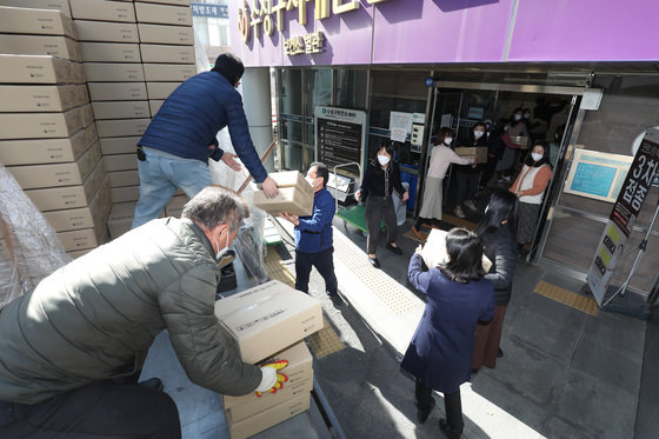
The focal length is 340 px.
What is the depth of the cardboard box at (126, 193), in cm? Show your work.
Edge pixels: (110, 195), (139, 193)
Real size ≈ 35.7 cm
Size in pixels = sqrt((139 - 110)^2 + (195 - 193)^2) = 29 px
Distance = focal length * real size / size in pixels = 340 * 35.7 / 29 = 418.6 cm
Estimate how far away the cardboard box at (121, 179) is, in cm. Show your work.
Edge pixels: (109, 180), (138, 177)
Real size ≈ 36.6 cm
Size in pixels = sqrt((138 - 109)^2 + (180 - 177)^2) = 29 px
Distance = focal length * real size / size in pixels = 340 * 36.6 / 29 = 429.1 cm
